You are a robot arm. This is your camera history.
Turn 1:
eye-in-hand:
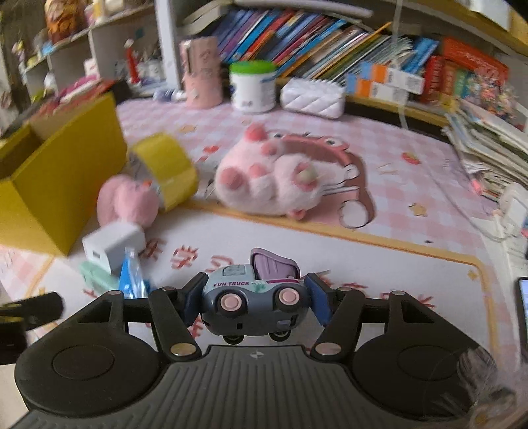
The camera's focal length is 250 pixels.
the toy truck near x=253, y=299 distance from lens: 11.2 cm
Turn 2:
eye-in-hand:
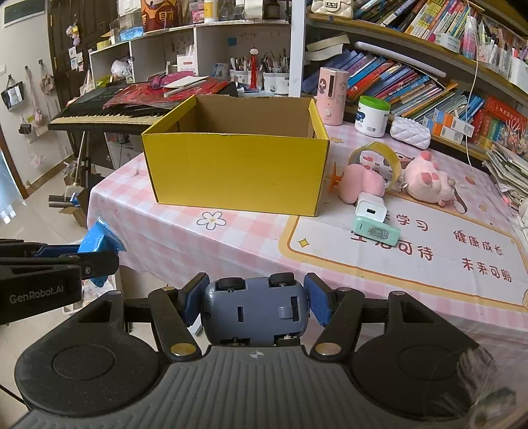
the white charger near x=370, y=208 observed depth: 30.9 cm
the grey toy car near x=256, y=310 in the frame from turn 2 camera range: 11.2 cm
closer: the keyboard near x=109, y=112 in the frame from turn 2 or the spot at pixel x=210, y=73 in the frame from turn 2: the keyboard near x=109, y=112 in the frame from turn 2
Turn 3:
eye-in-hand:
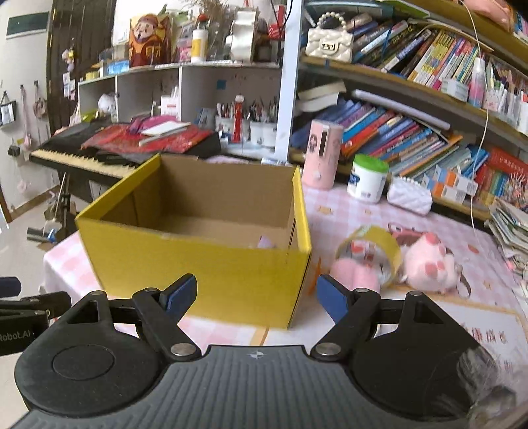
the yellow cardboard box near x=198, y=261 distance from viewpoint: 20.9 cm
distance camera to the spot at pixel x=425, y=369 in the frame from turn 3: 4.1 cm
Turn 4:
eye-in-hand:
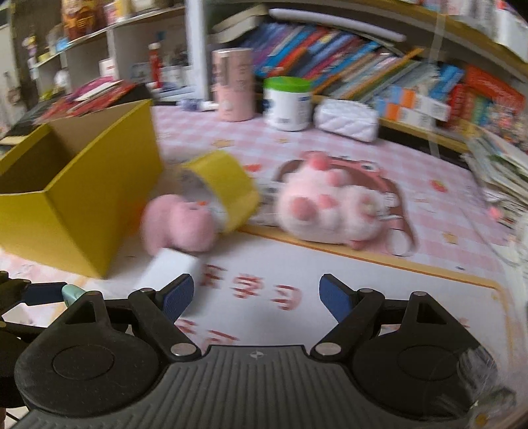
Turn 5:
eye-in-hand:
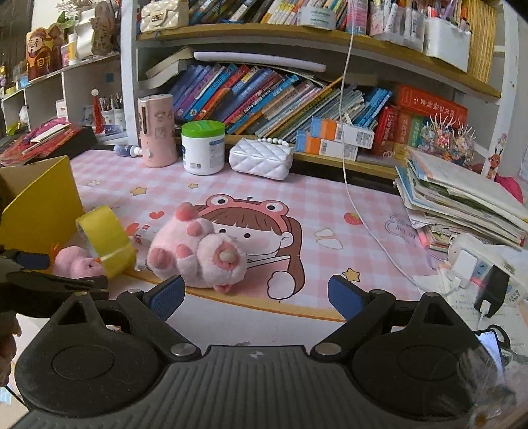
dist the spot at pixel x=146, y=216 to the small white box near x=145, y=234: 7.1 cm
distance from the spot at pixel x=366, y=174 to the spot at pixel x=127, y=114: 63.0 cm
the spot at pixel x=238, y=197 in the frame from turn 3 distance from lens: 40.5 cm
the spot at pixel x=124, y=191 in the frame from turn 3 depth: 29.1 cm
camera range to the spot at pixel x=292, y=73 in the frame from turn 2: 65.1 cm
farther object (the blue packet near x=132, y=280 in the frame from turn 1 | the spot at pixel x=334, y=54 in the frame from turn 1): the spot at pixel x=334, y=54 in the frame from turn 1
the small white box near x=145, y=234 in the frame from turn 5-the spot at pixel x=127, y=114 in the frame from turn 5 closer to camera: the small white box near x=145, y=234 in the frame from turn 5
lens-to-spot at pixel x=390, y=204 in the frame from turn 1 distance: 26.9 cm
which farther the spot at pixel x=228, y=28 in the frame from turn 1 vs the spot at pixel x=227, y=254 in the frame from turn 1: the spot at pixel x=228, y=28 in the frame from turn 1
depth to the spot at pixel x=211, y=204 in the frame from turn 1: 27.6 cm
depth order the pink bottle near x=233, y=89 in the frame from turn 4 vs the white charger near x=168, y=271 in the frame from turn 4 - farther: the pink bottle
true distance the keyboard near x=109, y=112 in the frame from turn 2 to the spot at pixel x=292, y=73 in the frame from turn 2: 65.9 cm
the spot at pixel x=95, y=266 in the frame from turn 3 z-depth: 23.8 cm
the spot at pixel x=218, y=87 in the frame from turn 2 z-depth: 71.2 cm
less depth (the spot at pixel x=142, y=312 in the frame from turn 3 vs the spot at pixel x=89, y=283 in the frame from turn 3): the spot at pixel x=142, y=312 in the frame from turn 3
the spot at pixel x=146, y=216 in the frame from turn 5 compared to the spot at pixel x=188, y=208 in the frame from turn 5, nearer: the spot at pixel x=188, y=208 in the frame from turn 5
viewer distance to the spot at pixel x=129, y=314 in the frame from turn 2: 8.0 cm
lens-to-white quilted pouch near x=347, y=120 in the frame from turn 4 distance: 42.3 cm
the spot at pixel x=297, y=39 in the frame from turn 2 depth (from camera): 57.4 cm
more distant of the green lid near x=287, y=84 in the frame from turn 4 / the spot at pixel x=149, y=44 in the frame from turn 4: the spot at pixel x=149, y=44 in the frame from turn 4
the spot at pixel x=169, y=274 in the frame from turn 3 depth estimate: 22.4 cm
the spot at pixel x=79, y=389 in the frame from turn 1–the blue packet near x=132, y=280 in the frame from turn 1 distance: 13.6 cm
